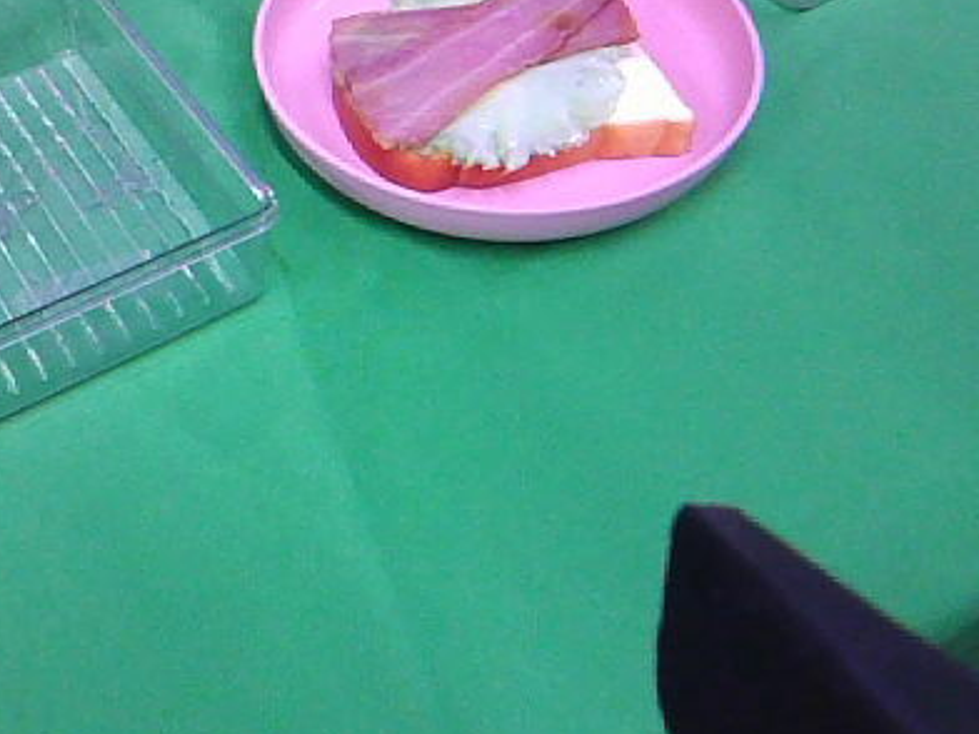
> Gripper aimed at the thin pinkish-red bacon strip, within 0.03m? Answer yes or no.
No.
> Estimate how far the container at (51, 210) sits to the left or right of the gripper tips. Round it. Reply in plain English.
About 0.10m to the left, I think.
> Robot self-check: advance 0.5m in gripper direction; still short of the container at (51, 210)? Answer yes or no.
No.
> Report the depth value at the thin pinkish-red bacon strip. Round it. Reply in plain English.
Around 0.51m.
